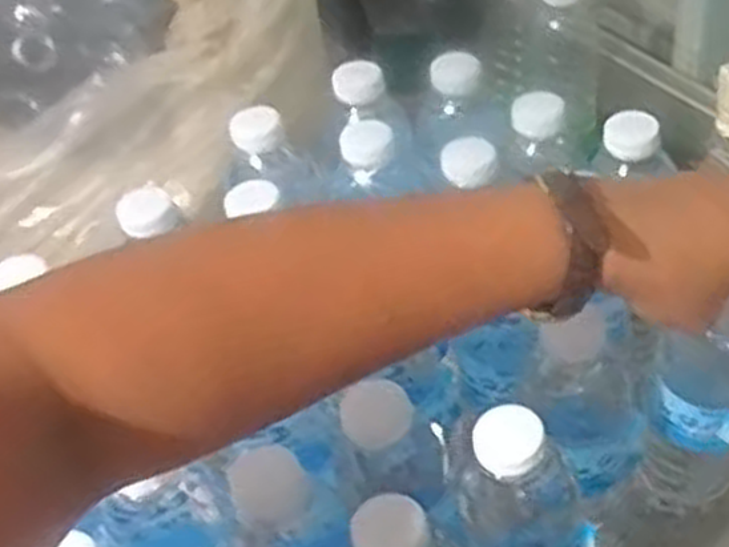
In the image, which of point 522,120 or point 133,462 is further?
point 522,120

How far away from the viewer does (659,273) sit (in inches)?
16.10

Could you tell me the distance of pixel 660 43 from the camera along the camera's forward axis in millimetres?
945

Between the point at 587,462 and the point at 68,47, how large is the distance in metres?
0.62

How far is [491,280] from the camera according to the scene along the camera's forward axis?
0.38 metres

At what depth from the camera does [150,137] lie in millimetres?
734

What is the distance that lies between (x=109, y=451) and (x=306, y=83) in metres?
0.49

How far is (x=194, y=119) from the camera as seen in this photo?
0.74 meters

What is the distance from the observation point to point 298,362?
35.3 cm

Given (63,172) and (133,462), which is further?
(63,172)

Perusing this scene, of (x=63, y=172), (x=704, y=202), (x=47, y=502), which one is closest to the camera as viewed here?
(x=47, y=502)

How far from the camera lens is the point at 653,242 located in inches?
15.70

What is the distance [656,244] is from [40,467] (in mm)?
232

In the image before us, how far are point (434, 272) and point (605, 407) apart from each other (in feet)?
0.63

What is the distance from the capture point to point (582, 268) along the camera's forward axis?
0.39m

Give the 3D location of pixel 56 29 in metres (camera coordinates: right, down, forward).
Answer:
(-0.256, -0.204, 0.925)

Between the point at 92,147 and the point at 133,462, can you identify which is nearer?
the point at 133,462

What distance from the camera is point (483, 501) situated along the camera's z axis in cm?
51.3

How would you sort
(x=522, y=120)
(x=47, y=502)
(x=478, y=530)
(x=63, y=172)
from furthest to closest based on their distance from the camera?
1. (x=63, y=172)
2. (x=522, y=120)
3. (x=478, y=530)
4. (x=47, y=502)

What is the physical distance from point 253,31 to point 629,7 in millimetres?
415

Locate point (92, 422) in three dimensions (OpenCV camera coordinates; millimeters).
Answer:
(-79, 44, 320)

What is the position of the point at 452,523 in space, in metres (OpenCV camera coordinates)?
(0.043, 0.121, 0.505)

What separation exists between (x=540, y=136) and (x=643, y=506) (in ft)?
0.77
